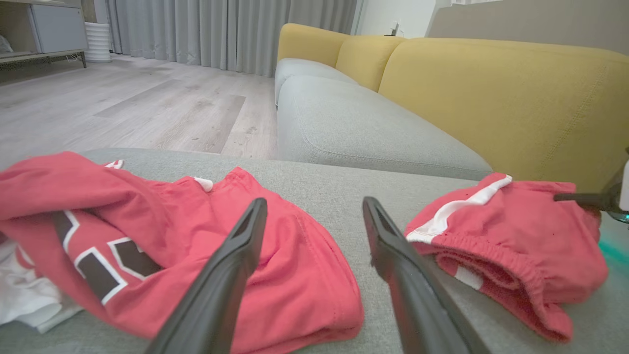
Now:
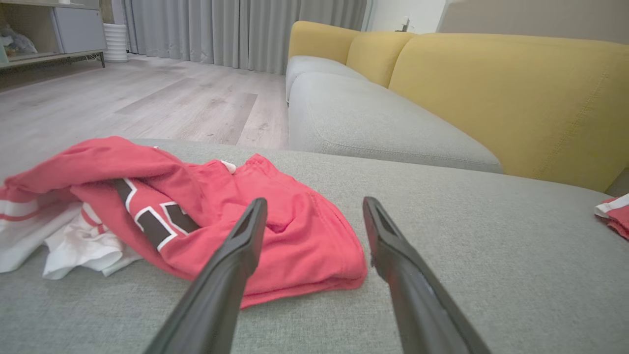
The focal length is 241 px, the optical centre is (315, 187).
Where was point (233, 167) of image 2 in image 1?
[209, 184]
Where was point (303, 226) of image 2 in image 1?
[288, 260]
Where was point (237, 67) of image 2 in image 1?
[224, 68]
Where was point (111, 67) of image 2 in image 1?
[93, 67]
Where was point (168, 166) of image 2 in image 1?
[121, 193]
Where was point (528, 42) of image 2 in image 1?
[518, 48]
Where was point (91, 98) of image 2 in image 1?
[69, 99]
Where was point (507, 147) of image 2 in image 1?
[499, 153]
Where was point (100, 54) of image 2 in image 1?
[81, 54]
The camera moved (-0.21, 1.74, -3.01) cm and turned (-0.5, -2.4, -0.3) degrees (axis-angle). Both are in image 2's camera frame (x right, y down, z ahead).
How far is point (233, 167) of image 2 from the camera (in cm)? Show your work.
In image 1: (209, 184)
Lens distortion: small
Without the rotation = (209, 184) rotated by (0.5, 2.4, 0.3) degrees = (221, 181)
Shift in y = 181 - 167 = 14 px
Pixels from centre = 181 - 187 = -6 px
Depth = (focal length * move down - pixels from centre * move ahead) / shift = (241 * 1.74 - (-6) * (-3.01)) / 14 = (419.34 - 18.06) / 14 = 401.28 / 14 = 28.7 cm
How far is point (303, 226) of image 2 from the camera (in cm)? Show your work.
In image 1: (288, 260)
Lens distortion: small
Without the rotation = (288, 260) rotated by (0.5, 2.4, 0.3) degrees = (298, 257)
Shift in y = 257 - 226 = 31 px
Pixels from centre = 257 - 187 = 70 px
Depth = (focal length * move down - pixels from centre * move ahead) / shift = (241 * 1.74 - 70 * (-3.01)) / 31 = (419.34 - (-210.7)) / 31 = 630.04 / 31 = 20.3 cm
